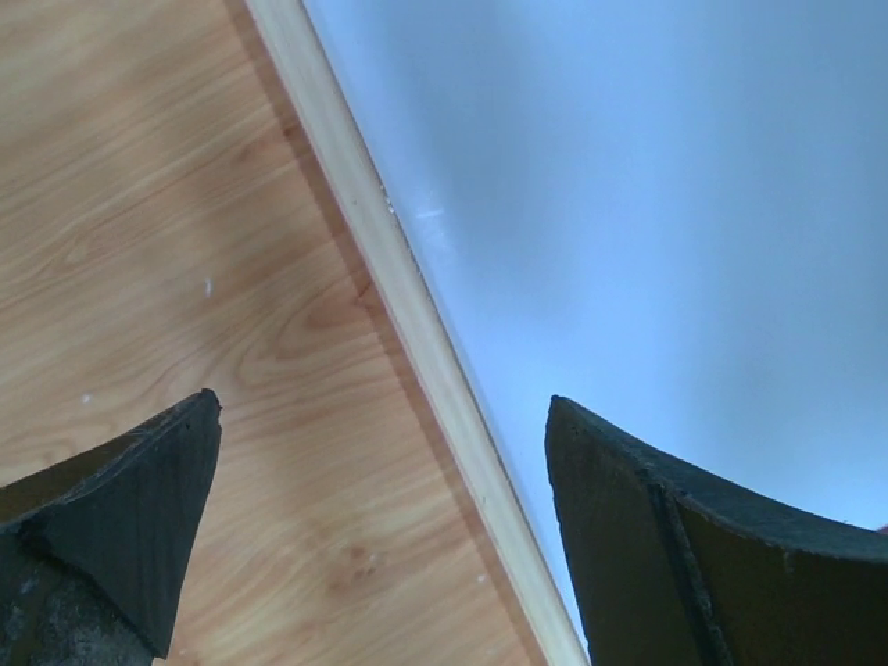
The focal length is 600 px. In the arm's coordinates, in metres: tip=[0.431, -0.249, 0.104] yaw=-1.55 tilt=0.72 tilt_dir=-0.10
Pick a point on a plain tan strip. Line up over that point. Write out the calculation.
Plain tan strip: pixel (559, 638)
Where the gripper would land: (355, 342)
Error right in the image ≈ 0.090 m
Error up in the image ≈ -0.130 m
Image right, in the arm's axes = (cos(yaw), sin(yaw)) = (cos(-1.55), sin(-1.55)) = (0.021, -1.000)
Image up, in the arm's axes = (-sin(yaw), cos(yaw)) = (1.000, 0.021)
Move = error right · image right + error up · image up = 0.090 · (0.021, -1.000) + (-0.130) · (1.000, 0.021) = (-0.128, -0.093) m
Target = tip + move = (0.431, -0.249) + (-0.128, -0.093) = (0.303, -0.342) m
Length of the move = √((-0.128)² + (-0.093)²) = 0.158 m
Lined up before moving (within 0.02 m)? 0.158 ≥ 0.02, so no
